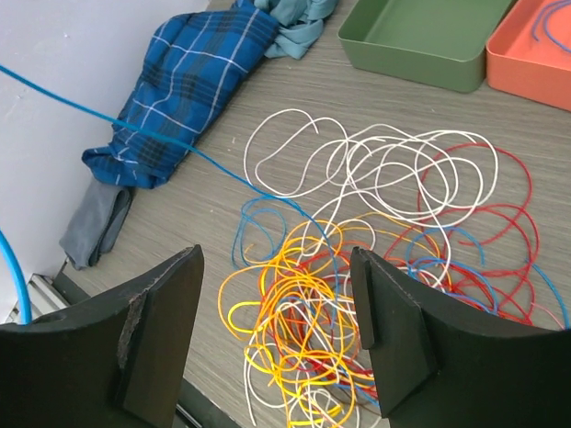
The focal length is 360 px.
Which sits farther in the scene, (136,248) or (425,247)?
(136,248)

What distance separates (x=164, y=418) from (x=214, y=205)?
1.480 feet

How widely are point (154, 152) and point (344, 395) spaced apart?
43.6cm

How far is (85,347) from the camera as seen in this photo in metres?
0.064

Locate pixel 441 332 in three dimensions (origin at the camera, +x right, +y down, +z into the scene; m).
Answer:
(0.031, 0.023, 0.070)

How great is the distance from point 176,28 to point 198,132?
21.3cm

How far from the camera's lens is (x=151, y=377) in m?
0.094

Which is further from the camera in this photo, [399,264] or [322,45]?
[322,45]

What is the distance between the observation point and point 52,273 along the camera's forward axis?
28.03 inches

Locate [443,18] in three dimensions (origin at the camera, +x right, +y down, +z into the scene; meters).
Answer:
(0.208, -0.256, 0.470)

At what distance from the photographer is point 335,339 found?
0.397m

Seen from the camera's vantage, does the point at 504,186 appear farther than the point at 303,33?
No

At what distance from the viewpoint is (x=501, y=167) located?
1.242ft

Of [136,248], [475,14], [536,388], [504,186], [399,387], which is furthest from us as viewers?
[136,248]

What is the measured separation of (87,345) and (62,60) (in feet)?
2.364

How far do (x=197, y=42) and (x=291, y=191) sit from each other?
0.318 m

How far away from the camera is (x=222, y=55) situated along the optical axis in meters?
0.554

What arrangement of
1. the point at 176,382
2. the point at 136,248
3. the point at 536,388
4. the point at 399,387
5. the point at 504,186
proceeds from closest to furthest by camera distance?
1. the point at 536,388
2. the point at 399,387
3. the point at 176,382
4. the point at 504,186
5. the point at 136,248

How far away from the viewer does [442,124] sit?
0.423m

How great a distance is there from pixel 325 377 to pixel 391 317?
308mm

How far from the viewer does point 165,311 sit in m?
0.105

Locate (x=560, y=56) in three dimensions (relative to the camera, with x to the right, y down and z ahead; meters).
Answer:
(0.296, -0.170, 0.386)

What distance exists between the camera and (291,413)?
1.279 ft
